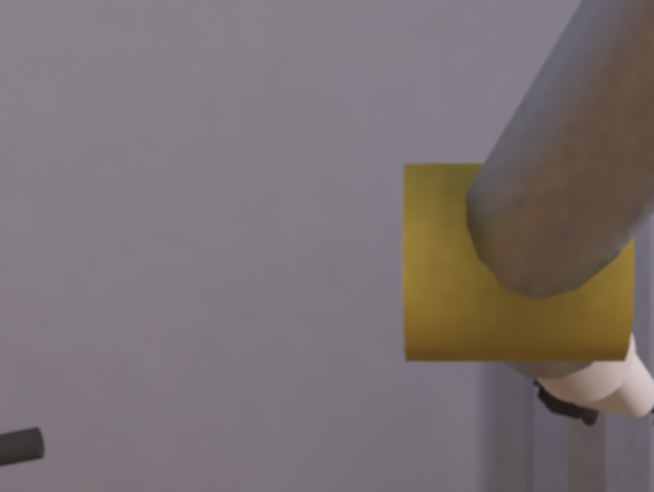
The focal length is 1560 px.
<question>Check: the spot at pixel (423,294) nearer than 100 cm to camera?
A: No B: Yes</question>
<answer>B</answer>
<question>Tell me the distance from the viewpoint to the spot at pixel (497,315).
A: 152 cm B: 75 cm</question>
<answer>B</answer>
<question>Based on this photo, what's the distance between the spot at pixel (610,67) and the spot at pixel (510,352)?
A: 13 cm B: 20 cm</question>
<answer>B</answer>
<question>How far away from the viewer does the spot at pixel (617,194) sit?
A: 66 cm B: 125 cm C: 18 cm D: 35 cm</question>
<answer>A</answer>
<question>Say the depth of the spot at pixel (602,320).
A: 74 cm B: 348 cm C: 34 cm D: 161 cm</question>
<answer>A</answer>
